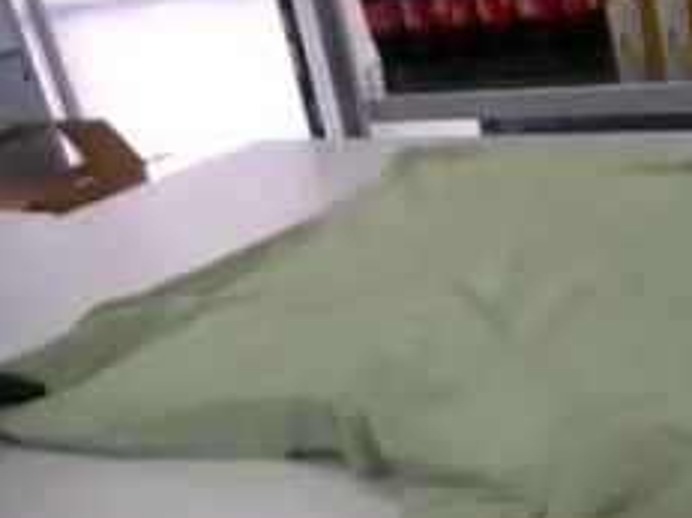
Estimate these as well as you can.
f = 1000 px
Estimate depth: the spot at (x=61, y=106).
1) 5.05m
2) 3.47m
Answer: 2
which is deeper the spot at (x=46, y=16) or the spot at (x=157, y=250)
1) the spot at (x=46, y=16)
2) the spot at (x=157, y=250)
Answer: 1
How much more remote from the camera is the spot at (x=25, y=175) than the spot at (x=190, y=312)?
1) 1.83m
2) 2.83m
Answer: 2
